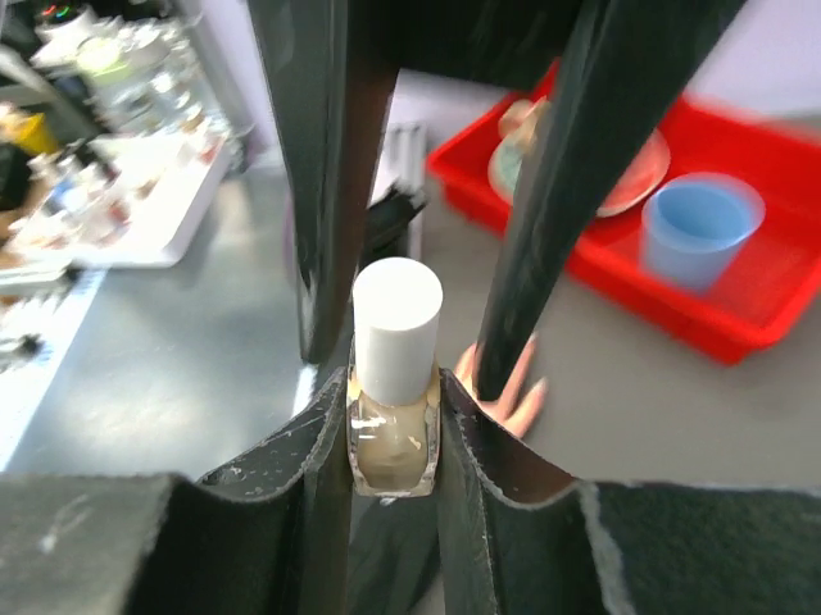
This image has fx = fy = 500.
Which way does the blue cup at (702,217) slide in the picture if it's pulled toward the white cap at (398,294), right or left?
Answer: left
A vertical partition drawn in the image halfway between the blue cup at (702,217) and the white cap at (398,294) splits the picture in two. Which part holds the white cap at (398,294): left or right?
Answer: left
If the camera focused exactly on the white cap at (398,294), would the blue cup at (702,217) be blurred because it lies behind the focus or in front of the focus?
Answer: behind the focus
